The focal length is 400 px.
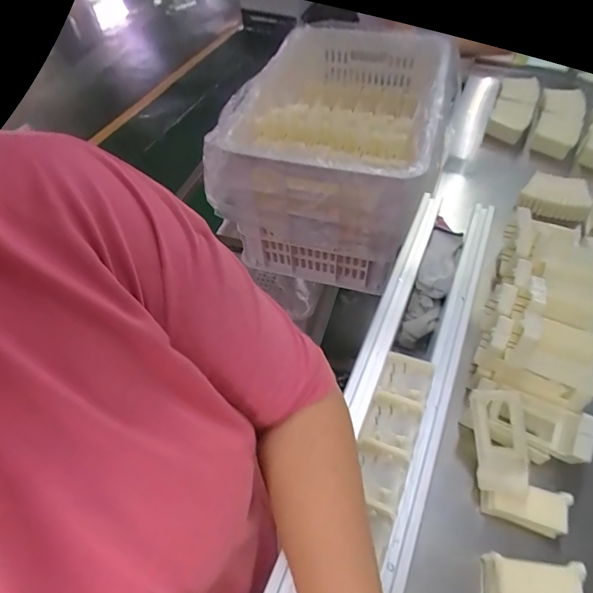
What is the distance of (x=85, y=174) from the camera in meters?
0.188

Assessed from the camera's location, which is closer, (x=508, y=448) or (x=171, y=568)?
(x=171, y=568)

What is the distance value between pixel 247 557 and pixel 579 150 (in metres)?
0.977

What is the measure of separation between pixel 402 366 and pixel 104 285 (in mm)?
326

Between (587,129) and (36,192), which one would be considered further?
(587,129)

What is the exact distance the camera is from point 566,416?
1.585ft

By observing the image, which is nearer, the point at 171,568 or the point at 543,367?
the point at 171,568

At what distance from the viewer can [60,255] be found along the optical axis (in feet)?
0.565

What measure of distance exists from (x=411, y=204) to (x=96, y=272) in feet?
1.851

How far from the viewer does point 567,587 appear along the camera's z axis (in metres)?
0.372

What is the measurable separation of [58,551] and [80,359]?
84 mm

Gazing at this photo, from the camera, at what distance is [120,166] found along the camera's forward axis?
0.677ft

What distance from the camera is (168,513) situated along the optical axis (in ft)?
0.678

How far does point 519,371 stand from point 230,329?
380 millimetres

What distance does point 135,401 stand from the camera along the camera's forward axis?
0.647ft

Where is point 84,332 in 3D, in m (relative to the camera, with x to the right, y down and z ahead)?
(-0.093, 0.016, 0.178)

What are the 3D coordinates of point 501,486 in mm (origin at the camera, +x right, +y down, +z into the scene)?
(222, 205, 437)

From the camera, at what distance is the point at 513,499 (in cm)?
43.2

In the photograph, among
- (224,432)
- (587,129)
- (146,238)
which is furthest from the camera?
(587,129)

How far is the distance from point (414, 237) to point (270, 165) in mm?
278

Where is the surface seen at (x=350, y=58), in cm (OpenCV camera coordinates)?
(14.6, -64.6, 109.5)

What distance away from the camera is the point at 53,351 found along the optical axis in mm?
172

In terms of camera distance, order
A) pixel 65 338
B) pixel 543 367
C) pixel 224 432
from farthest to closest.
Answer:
1. pixel 543 367
2. pixel 224 432
3. pixel 65 338
